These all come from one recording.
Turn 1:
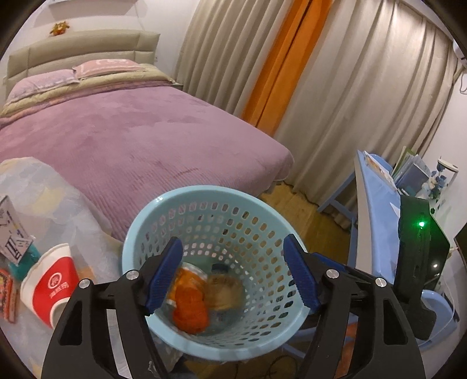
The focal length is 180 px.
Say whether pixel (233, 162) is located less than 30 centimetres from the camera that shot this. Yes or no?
No
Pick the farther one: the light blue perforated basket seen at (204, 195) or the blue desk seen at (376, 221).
The blue desk
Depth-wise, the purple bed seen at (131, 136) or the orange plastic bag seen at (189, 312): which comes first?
The orange plastic bag
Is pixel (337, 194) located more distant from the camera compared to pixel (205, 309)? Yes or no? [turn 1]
Yes
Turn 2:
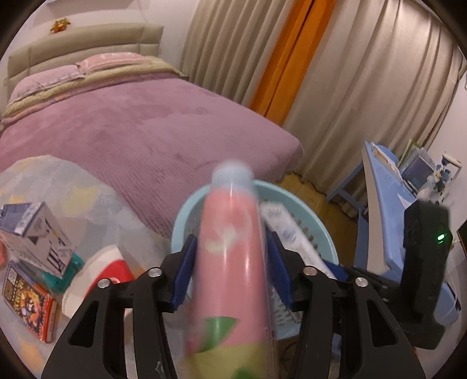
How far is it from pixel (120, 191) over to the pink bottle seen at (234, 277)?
45.1 centimetres
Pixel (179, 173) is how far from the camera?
52.4 centimetres
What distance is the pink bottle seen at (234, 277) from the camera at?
7.6 centimetres
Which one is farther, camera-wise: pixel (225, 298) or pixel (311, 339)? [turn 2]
Pixel (225, 298)
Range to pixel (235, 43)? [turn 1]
138.3 centimetres
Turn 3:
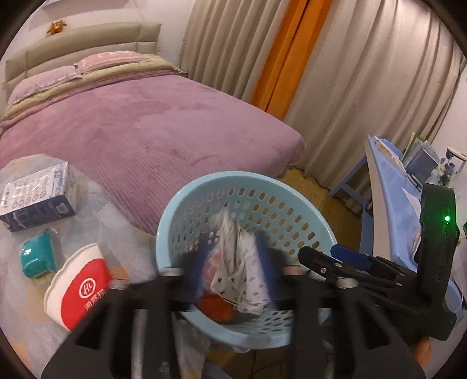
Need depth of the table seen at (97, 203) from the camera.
16.7 centimetres
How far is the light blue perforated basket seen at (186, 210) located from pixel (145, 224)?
18.0 centimetres
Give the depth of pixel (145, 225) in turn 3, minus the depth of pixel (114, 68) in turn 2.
-57.8 centimetres
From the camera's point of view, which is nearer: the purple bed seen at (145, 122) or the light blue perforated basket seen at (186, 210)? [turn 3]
The light blue perforated basket
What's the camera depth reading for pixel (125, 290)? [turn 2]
6.3 centimetres
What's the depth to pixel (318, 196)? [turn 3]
151.2 centimetres
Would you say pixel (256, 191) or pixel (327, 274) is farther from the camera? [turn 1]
Pixel (256, 191)
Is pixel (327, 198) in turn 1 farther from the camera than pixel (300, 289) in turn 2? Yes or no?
Yes
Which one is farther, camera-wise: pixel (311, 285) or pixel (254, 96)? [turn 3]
Pixel (254, 96)
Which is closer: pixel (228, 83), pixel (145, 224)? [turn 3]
Pixel (145, 224)
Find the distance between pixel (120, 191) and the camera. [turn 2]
41.1 centimetres
